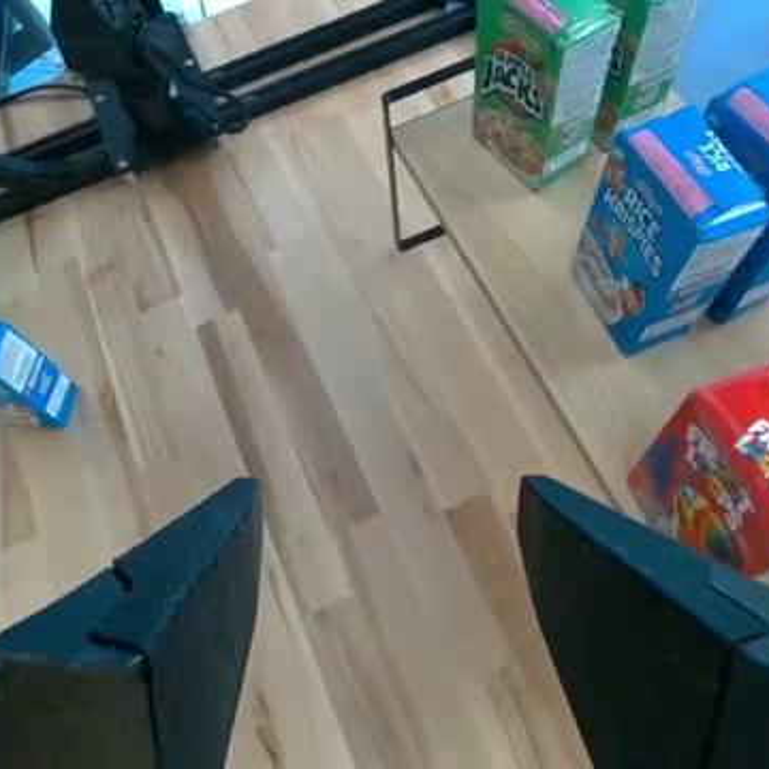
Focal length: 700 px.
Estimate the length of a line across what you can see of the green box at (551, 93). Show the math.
Actual span ≈ 8.0 cm
Edges: (477, 92), (601, 95)
Apparent span = sqrt((601 - 477)^2 + (95 - 92)^2) = 124 px
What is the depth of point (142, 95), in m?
0.690
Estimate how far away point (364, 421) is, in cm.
58.4
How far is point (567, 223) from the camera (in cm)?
46.5
